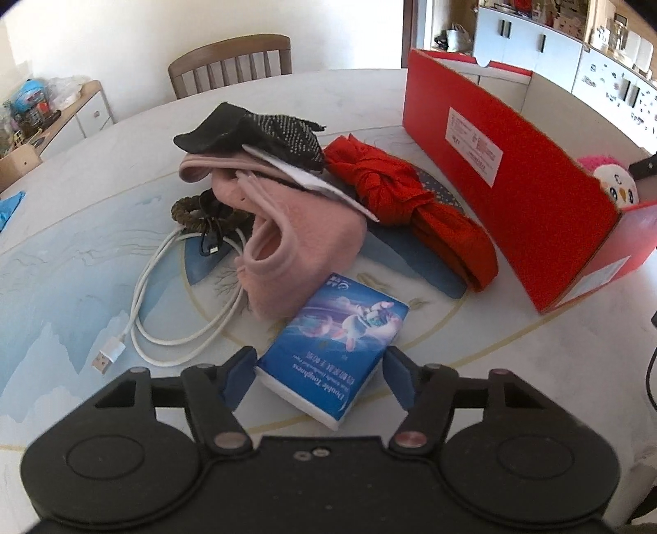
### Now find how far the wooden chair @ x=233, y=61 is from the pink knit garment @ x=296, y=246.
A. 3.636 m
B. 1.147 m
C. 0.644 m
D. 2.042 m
B

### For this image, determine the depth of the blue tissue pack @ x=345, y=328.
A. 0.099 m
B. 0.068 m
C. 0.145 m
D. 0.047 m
C

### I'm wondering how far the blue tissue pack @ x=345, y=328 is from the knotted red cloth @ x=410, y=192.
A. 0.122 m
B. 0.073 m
A

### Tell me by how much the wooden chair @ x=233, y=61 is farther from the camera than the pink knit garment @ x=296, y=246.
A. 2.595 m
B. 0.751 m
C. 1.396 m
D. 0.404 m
B

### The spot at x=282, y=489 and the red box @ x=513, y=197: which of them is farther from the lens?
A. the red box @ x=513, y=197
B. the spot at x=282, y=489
A

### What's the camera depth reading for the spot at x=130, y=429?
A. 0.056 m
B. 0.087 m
A

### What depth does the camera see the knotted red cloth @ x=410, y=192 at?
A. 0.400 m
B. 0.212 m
B

